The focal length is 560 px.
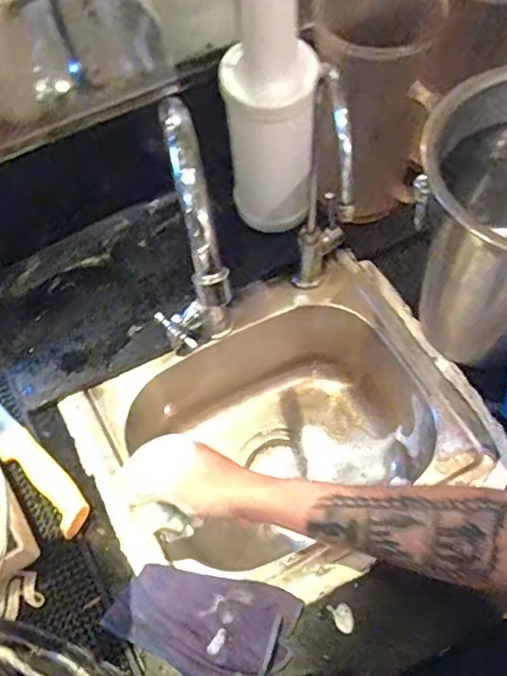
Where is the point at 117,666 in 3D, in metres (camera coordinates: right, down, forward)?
(-0.125, 0.299, 0.456)

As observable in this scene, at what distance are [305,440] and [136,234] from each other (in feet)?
1.099

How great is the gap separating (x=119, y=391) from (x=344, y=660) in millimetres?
374

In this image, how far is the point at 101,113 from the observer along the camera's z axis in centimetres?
67.4

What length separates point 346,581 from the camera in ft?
1.623

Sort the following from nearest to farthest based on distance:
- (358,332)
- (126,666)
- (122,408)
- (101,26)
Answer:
(126,666) < (122,408) < (358,332) < (101,26)

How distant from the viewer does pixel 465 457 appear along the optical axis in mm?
565

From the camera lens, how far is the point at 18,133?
642 mm

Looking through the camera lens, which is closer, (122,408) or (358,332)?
(122,408)

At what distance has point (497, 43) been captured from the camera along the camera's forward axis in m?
0.644

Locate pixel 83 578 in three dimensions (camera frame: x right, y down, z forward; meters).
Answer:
(-0.168, 0.237, 0.513)

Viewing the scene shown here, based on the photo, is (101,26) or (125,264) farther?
(101,26)

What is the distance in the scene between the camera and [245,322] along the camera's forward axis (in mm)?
690

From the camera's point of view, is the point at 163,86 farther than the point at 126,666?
Yes

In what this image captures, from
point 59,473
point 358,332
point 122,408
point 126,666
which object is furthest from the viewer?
point 358,332

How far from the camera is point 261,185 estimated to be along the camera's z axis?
2.264 ft

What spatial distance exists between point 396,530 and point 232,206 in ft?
1.559

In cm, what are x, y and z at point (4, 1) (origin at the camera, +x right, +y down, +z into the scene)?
(-37.8, -48.7, 101.0)

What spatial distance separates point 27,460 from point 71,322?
0.183 m

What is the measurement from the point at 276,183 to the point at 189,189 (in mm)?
307

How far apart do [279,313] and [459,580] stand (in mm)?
379

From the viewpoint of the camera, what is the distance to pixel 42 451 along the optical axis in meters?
0.575

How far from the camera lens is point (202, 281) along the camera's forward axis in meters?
0.391
